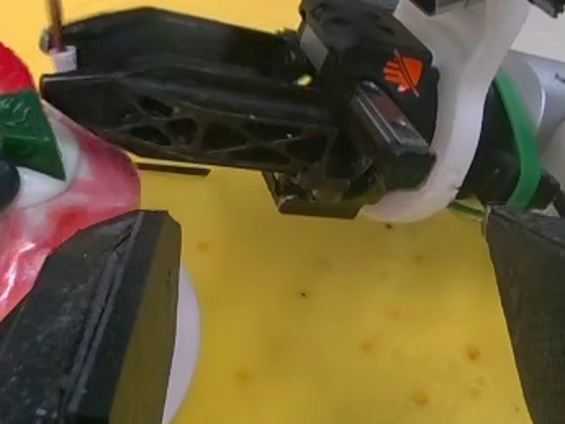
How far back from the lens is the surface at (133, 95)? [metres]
around 0.152m
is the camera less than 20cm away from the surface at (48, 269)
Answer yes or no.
yes
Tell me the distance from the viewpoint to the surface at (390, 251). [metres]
around 0.250m
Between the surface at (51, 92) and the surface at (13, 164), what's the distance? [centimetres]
around 2.3cm
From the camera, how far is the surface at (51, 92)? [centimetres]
around 15.5cm
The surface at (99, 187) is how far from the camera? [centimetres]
around 14.8cm
